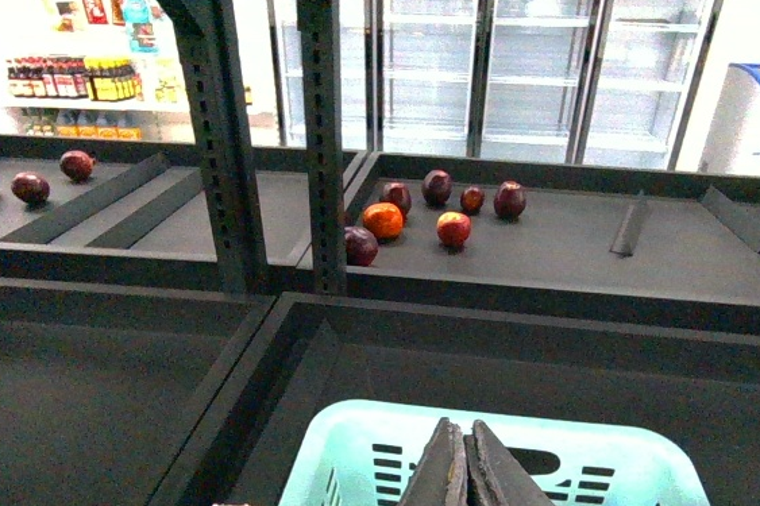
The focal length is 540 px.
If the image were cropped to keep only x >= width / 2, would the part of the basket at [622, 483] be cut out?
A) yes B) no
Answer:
B
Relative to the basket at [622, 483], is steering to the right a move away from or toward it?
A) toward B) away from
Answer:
A
